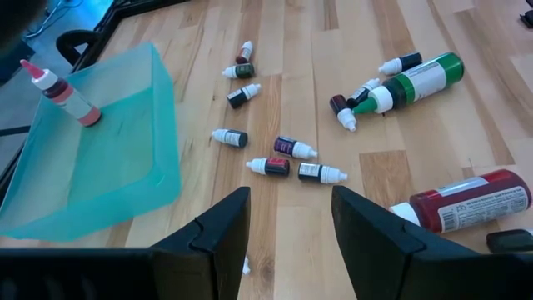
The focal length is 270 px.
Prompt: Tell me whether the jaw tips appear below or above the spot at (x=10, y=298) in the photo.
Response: Above

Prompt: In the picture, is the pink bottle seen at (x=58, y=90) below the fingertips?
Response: No

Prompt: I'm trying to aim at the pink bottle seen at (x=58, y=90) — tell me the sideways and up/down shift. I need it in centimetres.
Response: Left 30.9 centimetres, up 0.9 centimetres

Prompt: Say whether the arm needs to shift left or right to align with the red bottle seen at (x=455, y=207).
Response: Right

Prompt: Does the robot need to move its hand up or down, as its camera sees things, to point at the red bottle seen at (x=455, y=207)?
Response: Down

